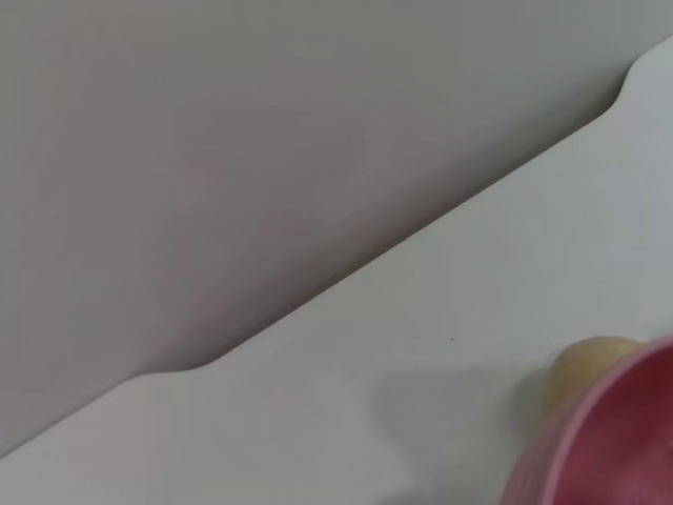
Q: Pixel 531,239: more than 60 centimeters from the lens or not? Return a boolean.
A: false
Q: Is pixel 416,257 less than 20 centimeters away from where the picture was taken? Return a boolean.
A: false
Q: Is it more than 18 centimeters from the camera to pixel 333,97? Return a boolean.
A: true
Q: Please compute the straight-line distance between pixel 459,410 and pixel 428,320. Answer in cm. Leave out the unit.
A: 5.7
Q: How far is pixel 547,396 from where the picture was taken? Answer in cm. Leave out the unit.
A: 30.8
